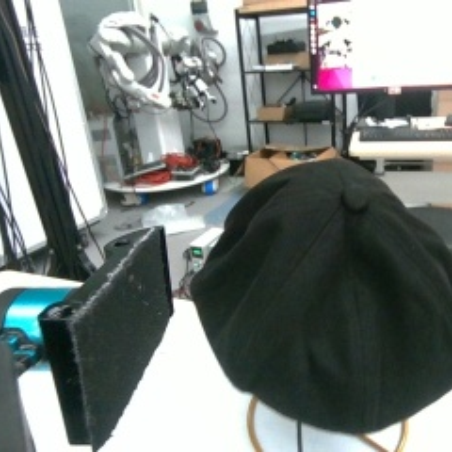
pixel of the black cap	[332, 306]
